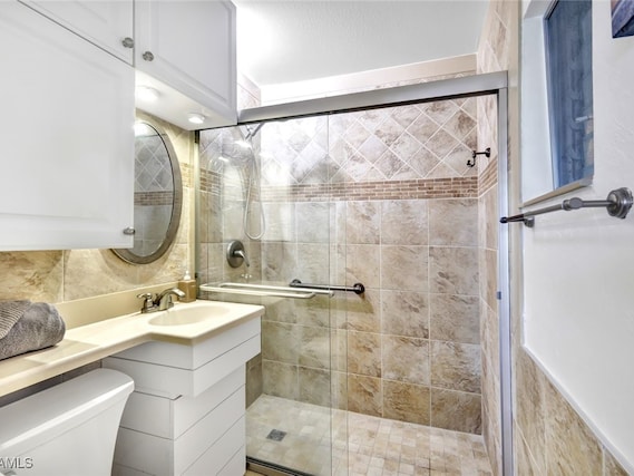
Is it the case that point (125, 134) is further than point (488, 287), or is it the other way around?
point (488, 287)

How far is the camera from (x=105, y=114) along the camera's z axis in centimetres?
106

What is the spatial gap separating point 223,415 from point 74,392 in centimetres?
66

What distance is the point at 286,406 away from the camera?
1670 millimetres

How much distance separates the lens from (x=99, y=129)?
3.44 ft

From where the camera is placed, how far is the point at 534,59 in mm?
1042

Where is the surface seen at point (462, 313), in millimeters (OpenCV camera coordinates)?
(960, 499, 2060)

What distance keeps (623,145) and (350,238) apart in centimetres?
175

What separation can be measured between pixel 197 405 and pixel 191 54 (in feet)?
5.10

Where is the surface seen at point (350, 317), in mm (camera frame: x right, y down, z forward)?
(243, 582, 2286)

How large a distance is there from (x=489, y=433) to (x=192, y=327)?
1.74 m

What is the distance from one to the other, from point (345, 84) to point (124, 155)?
5.90ft

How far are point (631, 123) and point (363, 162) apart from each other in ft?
5.79

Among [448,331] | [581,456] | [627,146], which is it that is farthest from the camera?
[448,331]

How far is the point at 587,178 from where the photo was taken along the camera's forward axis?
0.68m

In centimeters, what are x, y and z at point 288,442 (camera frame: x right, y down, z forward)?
(-16, 109, 165)

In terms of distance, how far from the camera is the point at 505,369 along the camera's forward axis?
1337mm

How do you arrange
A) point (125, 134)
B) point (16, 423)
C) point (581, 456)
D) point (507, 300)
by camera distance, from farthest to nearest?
point (507, 300), point (125, 134), point (16, 423), point (581, 456)

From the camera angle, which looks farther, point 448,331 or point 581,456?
point 448,331

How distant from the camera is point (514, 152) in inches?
47.4

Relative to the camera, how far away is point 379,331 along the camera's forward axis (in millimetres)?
2221

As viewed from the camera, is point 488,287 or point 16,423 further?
point 488,287

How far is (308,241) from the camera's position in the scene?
5.42ft
